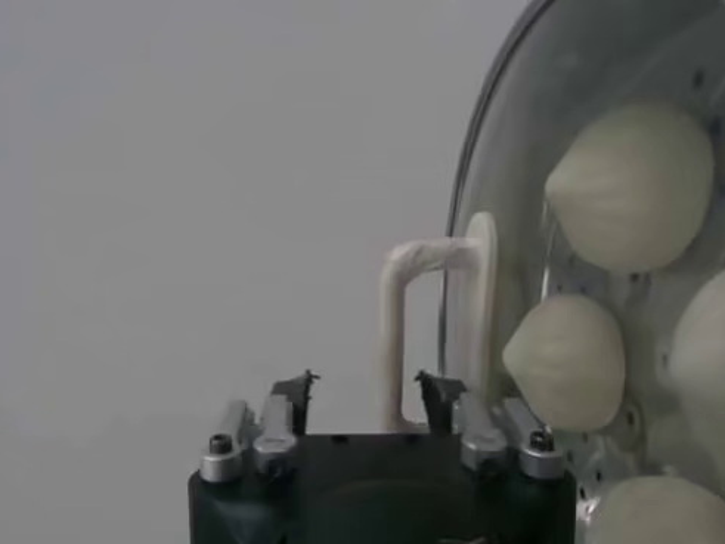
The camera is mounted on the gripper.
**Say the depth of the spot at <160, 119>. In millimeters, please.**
487mm

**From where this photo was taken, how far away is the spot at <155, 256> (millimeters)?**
472mm

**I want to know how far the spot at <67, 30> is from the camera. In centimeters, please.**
47.7cm

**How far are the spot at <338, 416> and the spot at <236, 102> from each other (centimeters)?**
33.9cm

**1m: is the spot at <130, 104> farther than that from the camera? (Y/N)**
N

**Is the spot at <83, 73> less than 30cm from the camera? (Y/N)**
N

